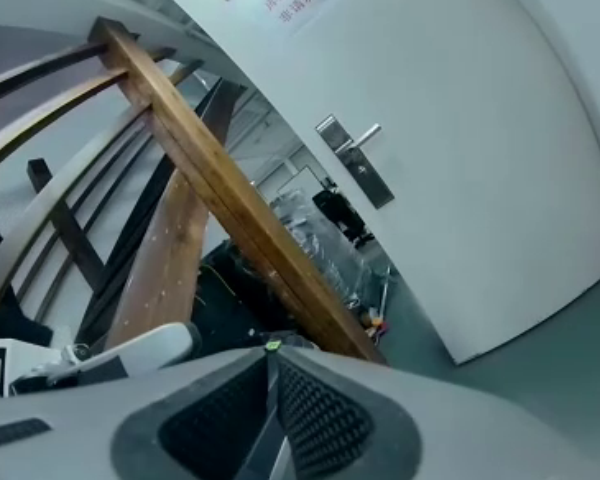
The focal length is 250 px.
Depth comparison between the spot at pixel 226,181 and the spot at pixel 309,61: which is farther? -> Measured from the camera, the farther of the spot at pixel 226,181 and the spot at pixel 309,61 is the spot at pixel 226,181.
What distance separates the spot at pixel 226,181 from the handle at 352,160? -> The spot at pixel 226,181 and the handle at 352,160 are 18.8 inches apart.
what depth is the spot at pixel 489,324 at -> Along the camera's viewing axis, the spot at pixel 489,324 is 35.1 inches out.
